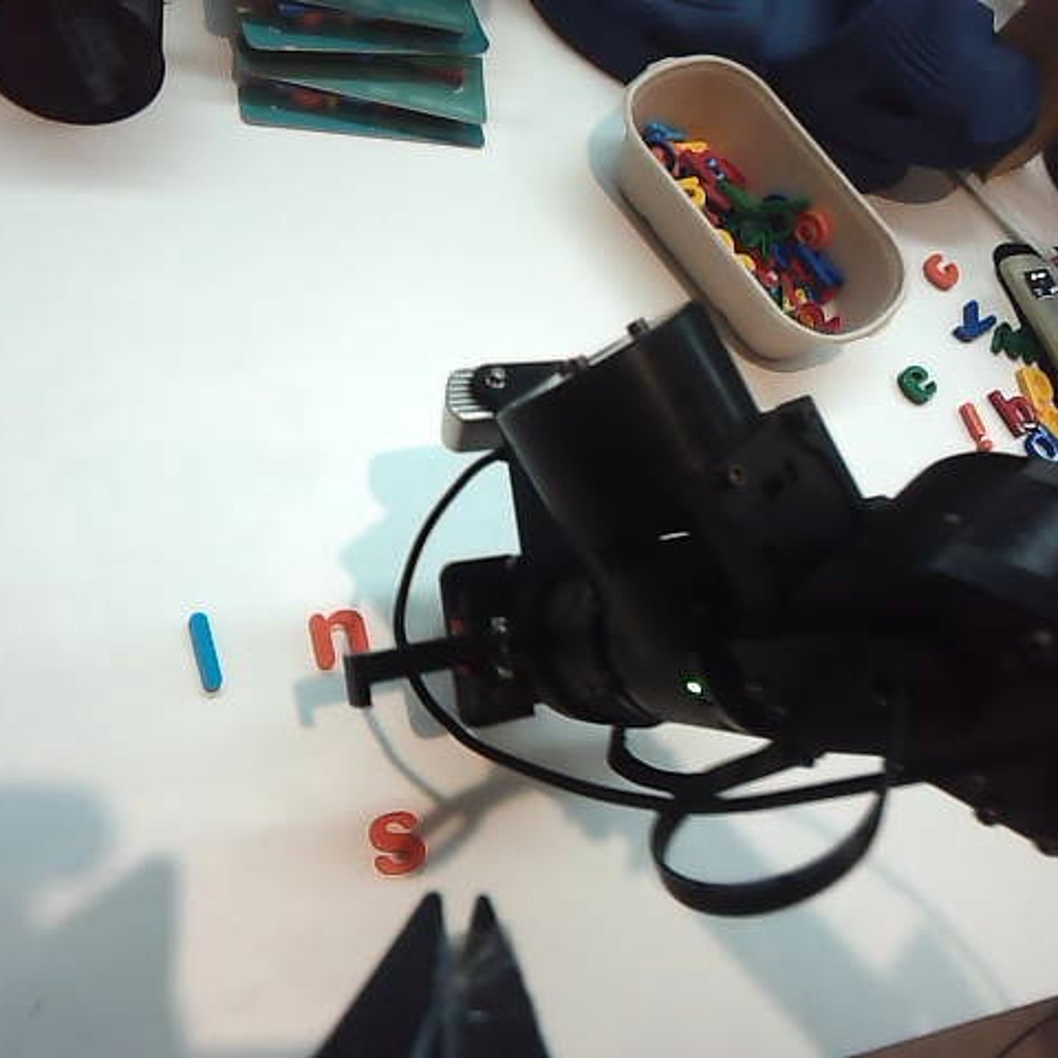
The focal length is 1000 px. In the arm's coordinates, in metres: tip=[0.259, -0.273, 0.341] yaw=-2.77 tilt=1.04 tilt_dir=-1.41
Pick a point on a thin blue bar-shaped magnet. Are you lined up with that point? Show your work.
Thin blue bar-shaped magnet: at (203, 640)
Where the gripper would land if lowered vertically: (223, 1030)
Gap right in the picture ≈ -0.033 m
Gap up in the picture ≈ 0.136 m
Picture right, in the arm's axes = (cos(yaw), sin(yaw)) = (cos(-2.77), sin(-2.77)) = (-0.932, -0.363)
Picture up, in the arm's axes = (-sin(yaw), cos(yaw)) = (0.363, -0.932)
Move = gap right × picture right + gap up × picture up = -0.033 × (-0.932, -0.363) + 0.136 × (0.363, -0.932) = (0.080, -0.115) m
Goal = tip + move = (0.259, -0.273) + (0.080, -0.115) = (0.339, -0.388) m
Length of the move = √(0.080² + (-0.115)²) = 0.140 m
Lined up (within 0.02 m)? 0.140 ≥ 0.02, so no
